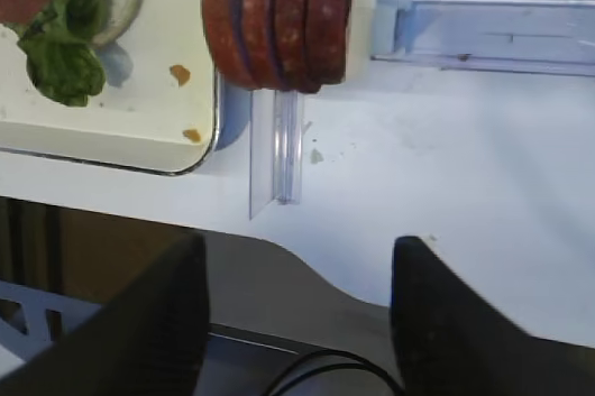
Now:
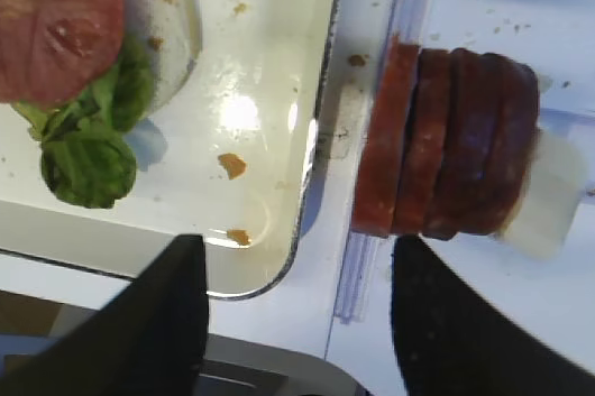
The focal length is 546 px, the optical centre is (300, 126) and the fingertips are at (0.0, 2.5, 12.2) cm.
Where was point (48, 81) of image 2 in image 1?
[26, 3]
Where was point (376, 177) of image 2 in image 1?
[214, 17]
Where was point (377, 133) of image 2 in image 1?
out of view
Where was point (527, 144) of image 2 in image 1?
out of view
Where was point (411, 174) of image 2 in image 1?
[246, 17]
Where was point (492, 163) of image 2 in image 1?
[309, 4]
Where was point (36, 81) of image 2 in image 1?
[19, 4]
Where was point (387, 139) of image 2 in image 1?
out of view
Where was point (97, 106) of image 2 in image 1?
[55, 13]
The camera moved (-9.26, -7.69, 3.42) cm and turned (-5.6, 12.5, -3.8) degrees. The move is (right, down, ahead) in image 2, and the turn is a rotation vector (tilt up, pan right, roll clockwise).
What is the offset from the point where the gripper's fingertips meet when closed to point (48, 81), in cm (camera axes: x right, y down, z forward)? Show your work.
Match in image 1: (26, 3)
Lens distortion: small
Corrected for the turn = (26, 3) rotated by (5.6, -12.5, 3.8) degrees = (-144, -105)
Shift in x = -144 - 48 = -192 px
Pixels from centre = -144 - 300 = -444 px
Depth = (focal length * move right - pixels from centre * move ahead) / shift = (546 * (-9.26) - (-444) * 3.42) / (-192) = (-5055.96 - (-1518.48)) / (-192) = -3537.48 / (-192) = 18.4 cm
Right of the camera = (x - centre x) * depth / focal length = (48 - 300) * 18.4 / 546 = -8.5 cm
Down from the camera = (y - centre y) * depth / focal length = (81 - 126) * 18.4 / 546 = -1.5 cm
Offset = (right, down, depth) - fingertips = (-8.5, -1.5, 18.4) - (0.0, 2.5, 12.2) = (-8.5, -4.0, 6.2) cm
Between the fingers? no
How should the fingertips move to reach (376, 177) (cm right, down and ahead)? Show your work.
Match in image 1: (214, 17)
Lens distortion: small
Corrected for the turn = (214, 17) rotated by (5.6, -12.5, 3.8) degrees = (92, -59)
Shift in x = 92 - 376 = -284 px
Pixels from centre = 92 - 300 = -208 px
Depth = (focal length * move right - pixels from centre * move ahead) / shift = (546 * (-9.26) - (-208) * 3.42) / (-284) = (-5055.96 - (-711.36)) / (-284) = -4344.6 / (-284) = 15.3 cm
Right of the camera = (x - centre x) * depth / focal length = (376 - 300) * 15.3 / 546 = 2.1 cm
Down from the camera = (y - centre y) * depth / focal length = (177 - 126) * 15.3 / 546 = 1.4 cm
Offset = (right, down, depth) - fingertips = (2.1, 1.4, 15.3) - (0.0, 2.5, 12.2) = (2.1, -1.1, 3.1) cm
Between the fingers? no
